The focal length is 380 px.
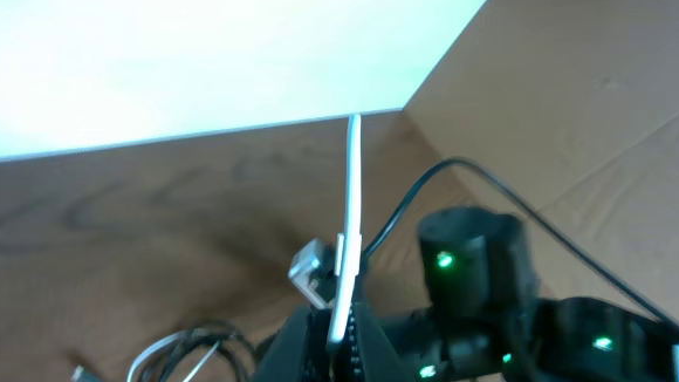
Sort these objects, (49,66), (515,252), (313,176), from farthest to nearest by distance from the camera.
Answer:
(313,176) → (49,66) → (515,252)

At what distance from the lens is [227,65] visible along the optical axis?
546 millimetres

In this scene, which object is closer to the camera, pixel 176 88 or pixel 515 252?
pixel 515 252

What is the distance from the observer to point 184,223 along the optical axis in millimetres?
524

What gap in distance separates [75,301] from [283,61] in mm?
434

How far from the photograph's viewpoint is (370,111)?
37.24 inches

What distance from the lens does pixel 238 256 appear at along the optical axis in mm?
535

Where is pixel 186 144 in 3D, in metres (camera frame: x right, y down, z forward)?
(-0.248, -0.075, 0.608)

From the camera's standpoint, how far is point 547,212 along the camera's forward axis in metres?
0.837

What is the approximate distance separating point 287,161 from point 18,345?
453 millimetres

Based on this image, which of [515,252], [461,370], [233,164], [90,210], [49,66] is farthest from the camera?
[233,164]

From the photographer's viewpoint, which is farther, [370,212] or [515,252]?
[370,212]

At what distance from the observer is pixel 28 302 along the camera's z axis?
38.3cm

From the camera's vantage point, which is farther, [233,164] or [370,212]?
[370,212]

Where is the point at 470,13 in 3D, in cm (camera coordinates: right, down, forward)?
(28.2, -38.5, 82.5)

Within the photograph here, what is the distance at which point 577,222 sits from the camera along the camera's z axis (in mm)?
799

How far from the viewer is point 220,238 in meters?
0.538

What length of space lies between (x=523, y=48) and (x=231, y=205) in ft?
2.187

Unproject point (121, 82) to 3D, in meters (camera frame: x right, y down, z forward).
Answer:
(-0.273, -0.135, 0.465)

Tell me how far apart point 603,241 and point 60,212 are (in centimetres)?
93.4

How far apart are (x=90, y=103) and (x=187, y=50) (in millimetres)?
137

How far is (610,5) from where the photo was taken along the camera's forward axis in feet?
2.213

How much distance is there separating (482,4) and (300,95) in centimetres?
45.8
